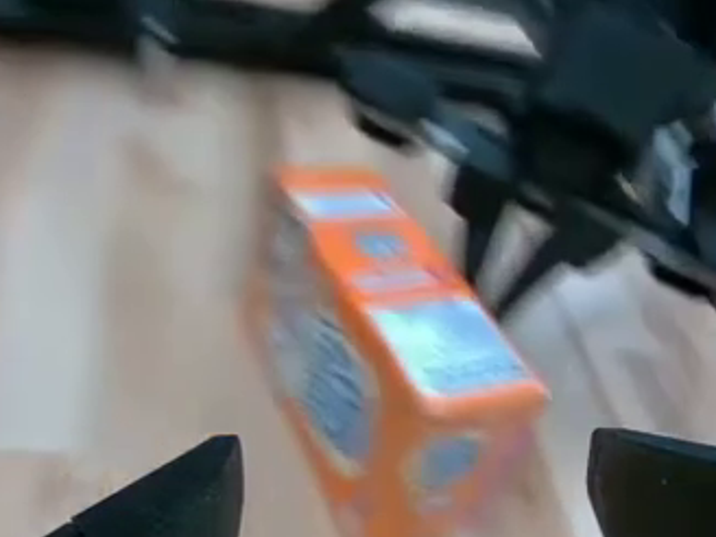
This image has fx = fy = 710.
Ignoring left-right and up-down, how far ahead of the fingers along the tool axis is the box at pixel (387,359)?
Approximately 92 millimeters.
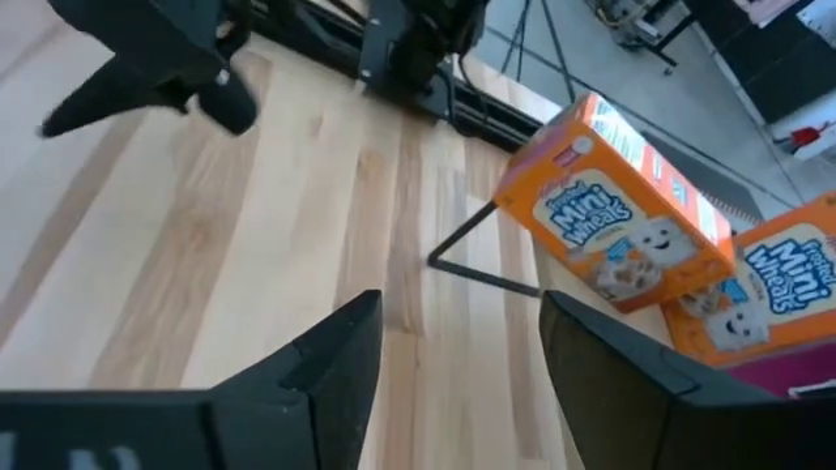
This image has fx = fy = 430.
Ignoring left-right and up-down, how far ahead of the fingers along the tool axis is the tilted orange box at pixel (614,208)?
Approximately 128 millimeters.
